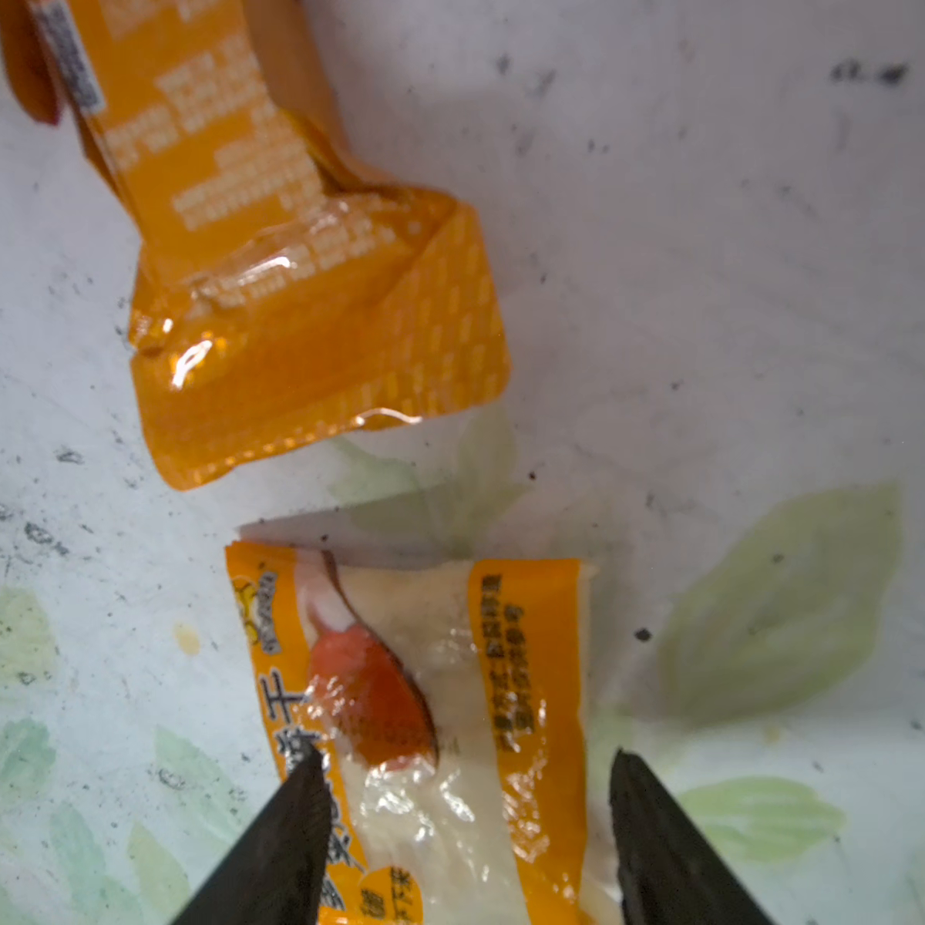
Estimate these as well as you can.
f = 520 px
Should the operator aim the camera further left or right to frame the orange packet near column 287, row 281 in the middle?
Answer:
left
Suppose you trimmed away the right half of the picture. Would most of the orange packet near column 287, row 281 remain?
Answer:
yes
